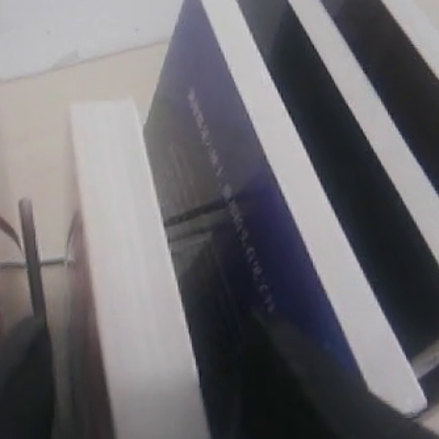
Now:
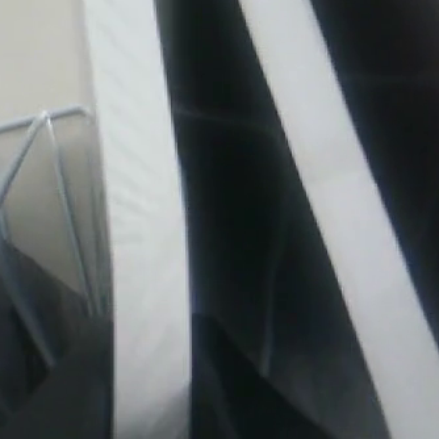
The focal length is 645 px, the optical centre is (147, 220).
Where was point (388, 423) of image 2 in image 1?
out of view
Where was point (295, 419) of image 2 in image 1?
on the gripper
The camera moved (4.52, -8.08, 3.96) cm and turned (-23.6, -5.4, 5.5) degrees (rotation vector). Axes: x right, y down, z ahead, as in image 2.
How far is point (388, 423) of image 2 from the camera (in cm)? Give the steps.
Same point in image 1: out of view, so can't triangulate
Depth ~ 9.1 cm
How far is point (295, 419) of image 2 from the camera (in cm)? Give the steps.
Same point in image 1: it moves with the camera, so can't triangulate
Depth ~ 8.1 cm
